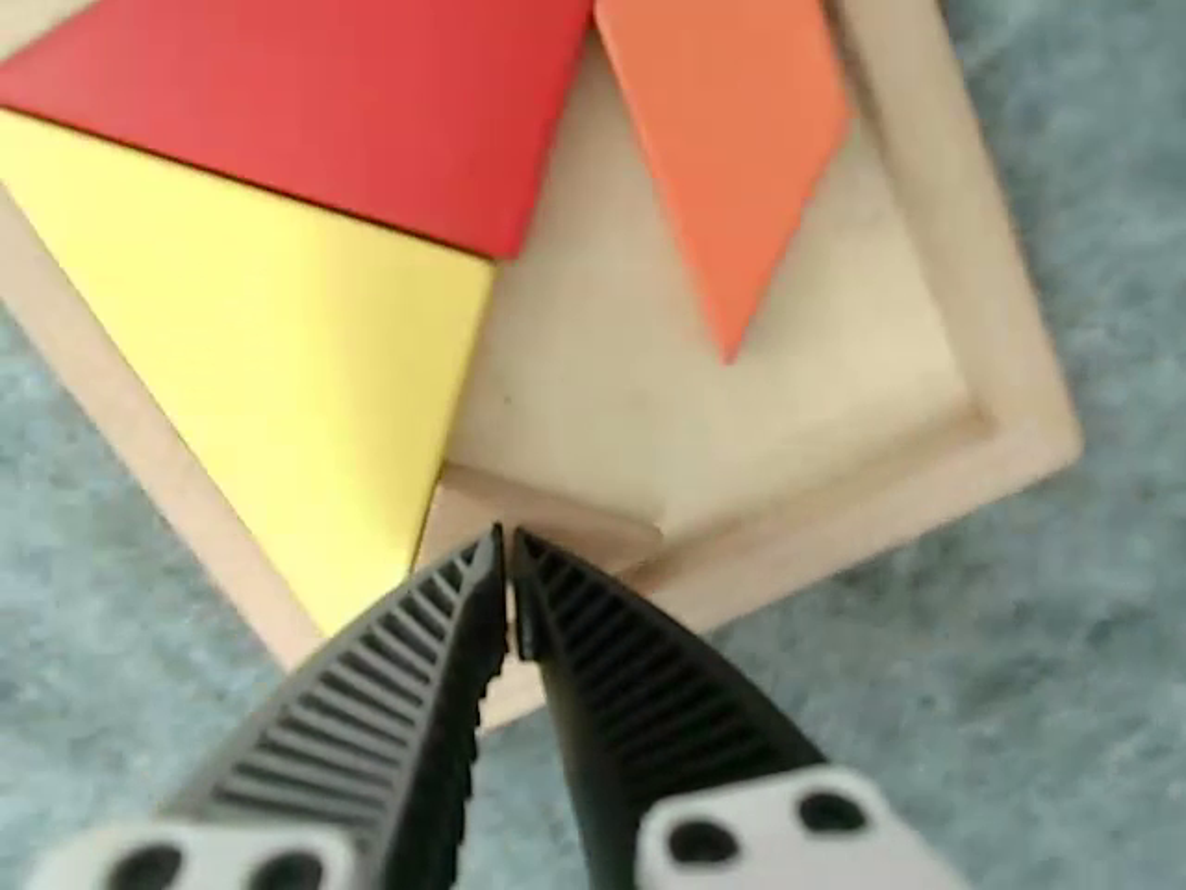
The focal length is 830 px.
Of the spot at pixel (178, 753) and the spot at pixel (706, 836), the spot at pixel (706, 836) is higher.
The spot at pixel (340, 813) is 2.2 inches above the work surface.
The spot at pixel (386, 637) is 1.3 inches above the work surface.
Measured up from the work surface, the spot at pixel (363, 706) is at 1.7 inches.
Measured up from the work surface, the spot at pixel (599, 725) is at 1.7 inches.
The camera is 4.7 inches above the work surface.
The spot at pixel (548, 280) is 0.0 inches above the work surface.
